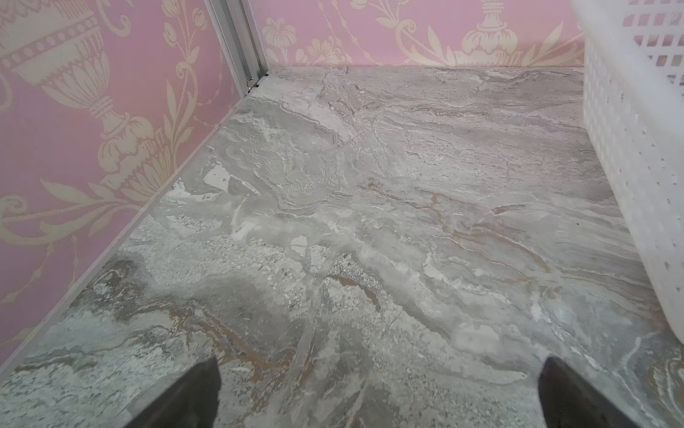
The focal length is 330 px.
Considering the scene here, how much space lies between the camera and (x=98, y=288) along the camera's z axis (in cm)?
23.9

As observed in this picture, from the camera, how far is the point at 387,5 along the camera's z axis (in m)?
0.379

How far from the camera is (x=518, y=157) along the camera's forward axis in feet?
0.829

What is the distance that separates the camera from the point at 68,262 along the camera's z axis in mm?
304

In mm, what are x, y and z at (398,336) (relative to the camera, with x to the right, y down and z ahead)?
(31, 61, 181)

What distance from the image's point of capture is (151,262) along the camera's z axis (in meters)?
0.245

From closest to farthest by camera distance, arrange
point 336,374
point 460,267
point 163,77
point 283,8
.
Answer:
point 336,374, point 460,267, point 163,77, point 283,8

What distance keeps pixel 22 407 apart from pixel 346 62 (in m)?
0.414

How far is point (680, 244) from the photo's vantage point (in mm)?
126

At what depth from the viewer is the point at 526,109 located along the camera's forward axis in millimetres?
293

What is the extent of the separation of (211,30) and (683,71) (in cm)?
48.9

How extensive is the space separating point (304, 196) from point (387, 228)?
7.3cm

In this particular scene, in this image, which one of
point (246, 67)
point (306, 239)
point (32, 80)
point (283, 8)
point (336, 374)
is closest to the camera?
point (336, 374)

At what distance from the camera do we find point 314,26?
0.425 meters

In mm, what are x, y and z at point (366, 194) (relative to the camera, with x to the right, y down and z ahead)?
(20, -15, 255)

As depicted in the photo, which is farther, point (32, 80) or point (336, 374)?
point (32, 80)

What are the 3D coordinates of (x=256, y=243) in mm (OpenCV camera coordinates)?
(-58, 18, 241)

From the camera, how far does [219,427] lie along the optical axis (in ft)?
0.559

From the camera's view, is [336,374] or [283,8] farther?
[283,8]

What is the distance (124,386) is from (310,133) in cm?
21.8

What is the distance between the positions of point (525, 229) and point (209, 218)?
0.228 m

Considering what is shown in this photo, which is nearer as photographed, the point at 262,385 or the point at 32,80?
the point at 262,385

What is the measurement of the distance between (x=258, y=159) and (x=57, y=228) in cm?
16.1
